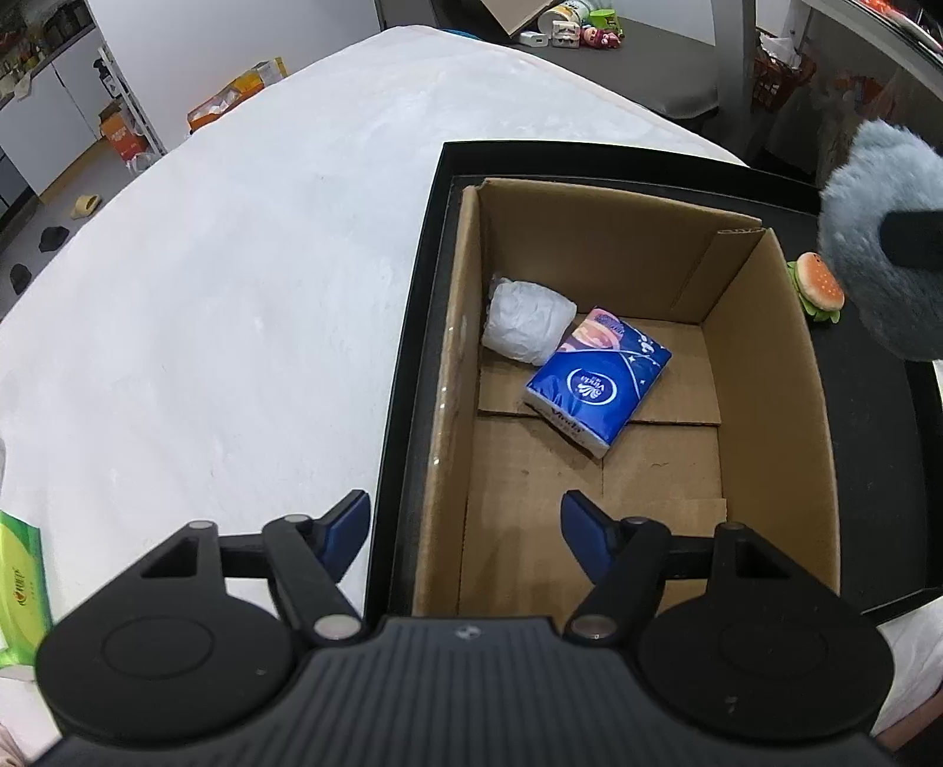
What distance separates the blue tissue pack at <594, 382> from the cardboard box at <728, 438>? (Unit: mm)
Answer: 86 mm
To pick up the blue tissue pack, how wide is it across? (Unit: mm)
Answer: 49 mm
